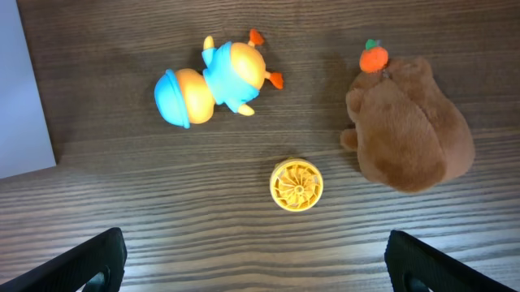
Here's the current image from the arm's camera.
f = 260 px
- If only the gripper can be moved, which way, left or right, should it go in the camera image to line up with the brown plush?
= right
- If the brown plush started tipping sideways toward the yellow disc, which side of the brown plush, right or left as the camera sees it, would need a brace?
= left
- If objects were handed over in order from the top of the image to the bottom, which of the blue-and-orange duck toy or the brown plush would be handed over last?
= the brown plush
